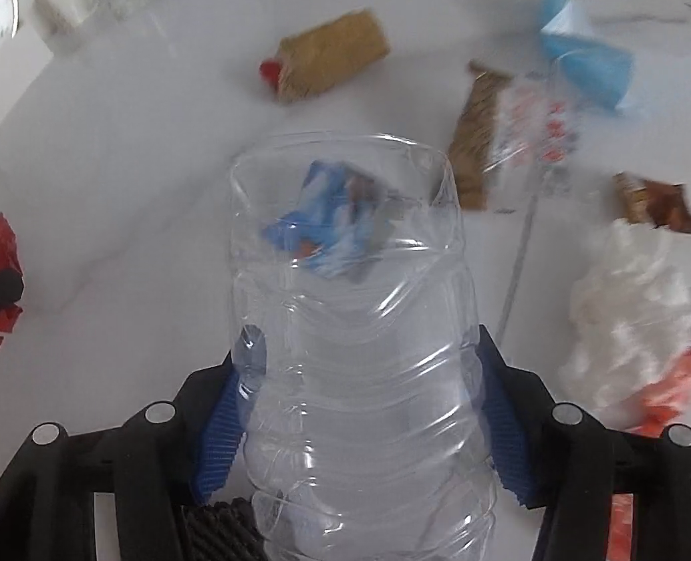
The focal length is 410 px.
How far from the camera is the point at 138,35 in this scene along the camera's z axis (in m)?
0.391

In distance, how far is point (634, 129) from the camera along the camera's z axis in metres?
0.229

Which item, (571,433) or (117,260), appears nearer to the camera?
(571,433)

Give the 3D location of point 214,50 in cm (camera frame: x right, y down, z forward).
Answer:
(-13.1, -21.9, 34.0)

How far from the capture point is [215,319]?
24.2cm

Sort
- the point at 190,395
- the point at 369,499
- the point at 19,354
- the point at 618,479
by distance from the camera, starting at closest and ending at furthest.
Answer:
the point at 618,479, the point at 190,395, the point at 369,499, the point at 19,354

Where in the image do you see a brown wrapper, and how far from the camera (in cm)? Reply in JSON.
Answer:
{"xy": [657, 200], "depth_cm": 19.4}

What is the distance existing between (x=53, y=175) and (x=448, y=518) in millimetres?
429

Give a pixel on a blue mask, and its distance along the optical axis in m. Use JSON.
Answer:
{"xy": [583, 59], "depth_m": 0.224}

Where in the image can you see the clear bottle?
(358, 365)

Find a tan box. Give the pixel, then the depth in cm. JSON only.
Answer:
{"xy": [330, 56], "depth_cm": 26.8}

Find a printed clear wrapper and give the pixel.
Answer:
(523, 129)

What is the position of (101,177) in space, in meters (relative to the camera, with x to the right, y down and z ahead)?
(-0.215, -0.083, 0.308)

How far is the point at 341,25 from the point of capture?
254 millimetres

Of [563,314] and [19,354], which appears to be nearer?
[563,314]

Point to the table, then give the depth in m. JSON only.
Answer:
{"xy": [150, 165], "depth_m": 0.299}

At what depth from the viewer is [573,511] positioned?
5.2 centimetres

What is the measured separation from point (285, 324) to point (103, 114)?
35.3cm

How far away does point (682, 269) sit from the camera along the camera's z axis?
7.56 inches

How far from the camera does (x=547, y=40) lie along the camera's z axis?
24.3 cm

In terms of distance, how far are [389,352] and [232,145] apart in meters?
0.220

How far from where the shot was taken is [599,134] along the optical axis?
23.3cm

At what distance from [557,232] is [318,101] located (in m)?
0.193
